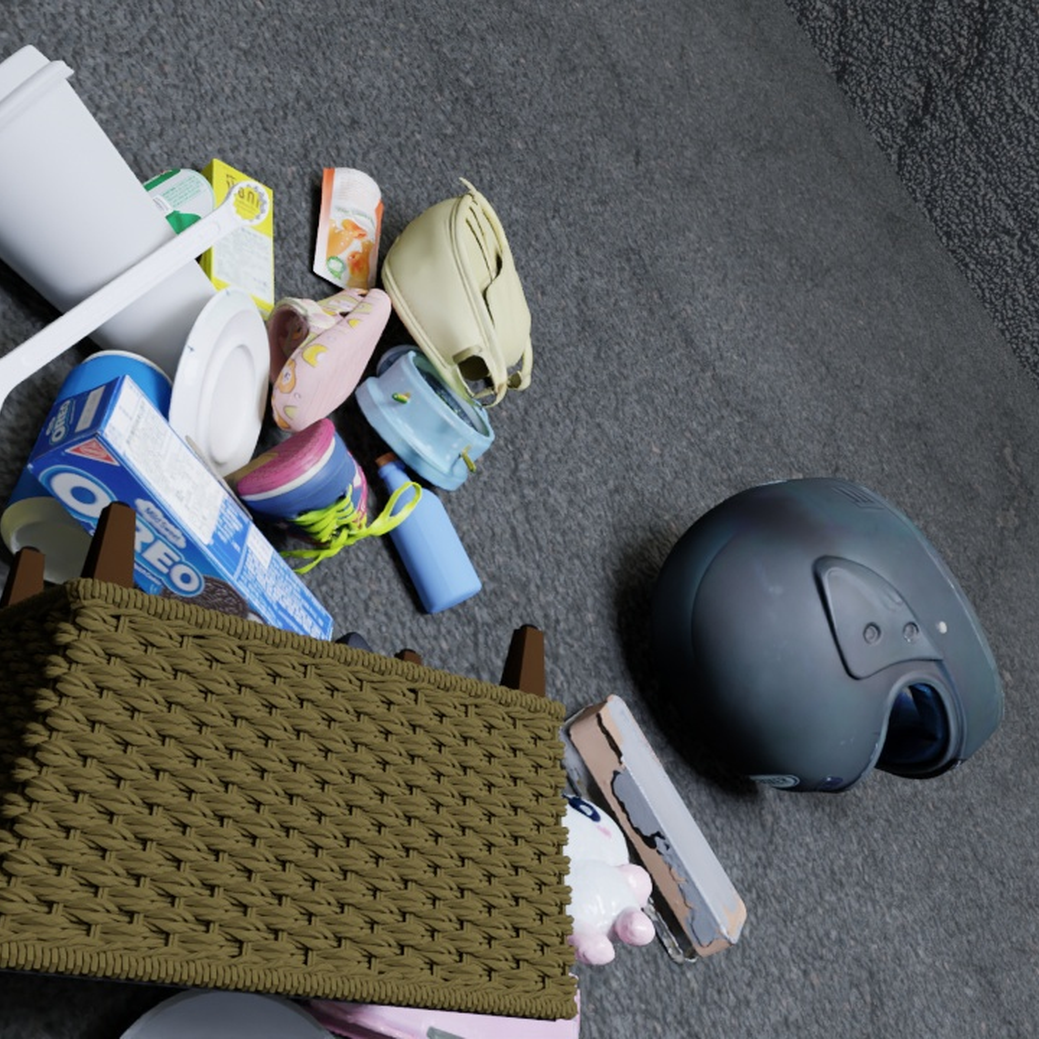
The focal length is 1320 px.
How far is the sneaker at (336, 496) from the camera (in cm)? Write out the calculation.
Edge pixels: (295, 570), (417, 484)
Real span across the line of sight: about 10.0 cm
Apparent span = sqrt((417 - 295)^2 + (570 - 484)^2) = 149 px
Depth = focal length * real span / apparent span = 1320 * 10.0 / 149 = 88.6 cm
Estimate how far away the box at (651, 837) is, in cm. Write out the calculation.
Edge pixels: (582, 710), (723, 950)
Real span across the line of sight: about 22.8 cm
Apparent span = sqrt((723 - 582)^2 + (950 - 710)^2) = 278 px
Depth = focal length * real span / apparent span = 1320 * 22.8 / 278 = 108.3 cm
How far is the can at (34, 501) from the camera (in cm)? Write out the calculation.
Edge pixels: (158, 367), (45, 579)
Real span across the line of sight: about 15.2 cm
Apparent span = sqrt((158 - 45)^2 + (579 - 367)^2) = 240 px
Depth = focal length * real span / apparent span = 1320 * 15.2 / 240 = 83.6 cm
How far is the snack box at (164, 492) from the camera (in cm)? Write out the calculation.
Edge pixels: (100, 387), (329, 640)
Real span across the line of sight: about 20.3 cm
Apparent span = sqrt((329 - 100)^2 + (640 - 387)^2) = 341 px
Depth = focal length * real span / apparent span = 1320 * 20.3 / 341 = 78.6 cm
